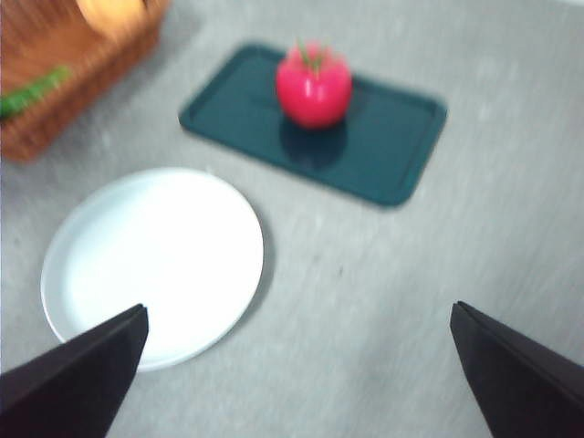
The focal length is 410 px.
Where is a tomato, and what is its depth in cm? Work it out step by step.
Pixel: (313, 77)
Endpoints: (276, 85), (351, 85)
Size in the image = 351 − 276 = 75 px
Real size ≈ 7.5 cm
Distance = focal length × real size / size in the image = 410 × 7.5 / 75 = 41.0 cm
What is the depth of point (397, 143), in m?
0.43
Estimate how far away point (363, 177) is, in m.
0.41
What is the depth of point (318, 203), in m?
0.40
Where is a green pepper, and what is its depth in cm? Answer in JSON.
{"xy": [21, 98], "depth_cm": 42.9}
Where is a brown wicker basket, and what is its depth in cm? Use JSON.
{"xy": [47, 34], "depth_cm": 53.4}
